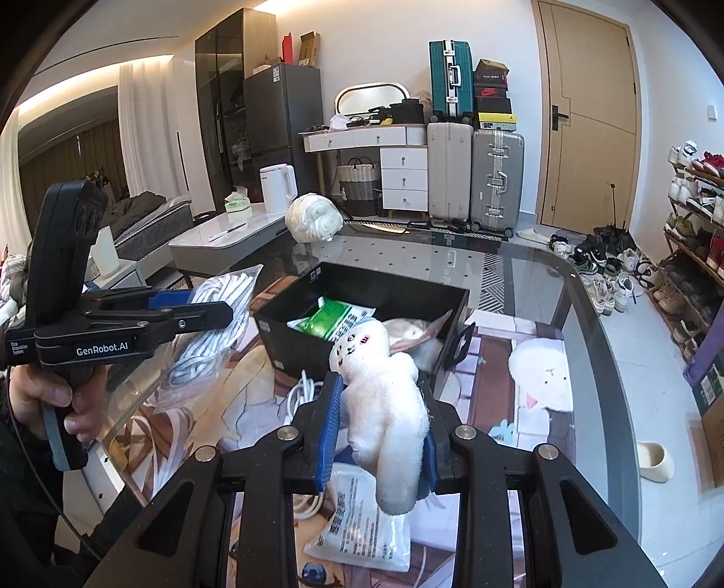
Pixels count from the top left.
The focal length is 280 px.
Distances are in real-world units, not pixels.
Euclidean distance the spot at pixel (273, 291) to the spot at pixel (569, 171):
239.8 cm
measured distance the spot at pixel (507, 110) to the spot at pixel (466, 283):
175.9 cm
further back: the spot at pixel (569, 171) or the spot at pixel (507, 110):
The spot at pixel (569, 171)
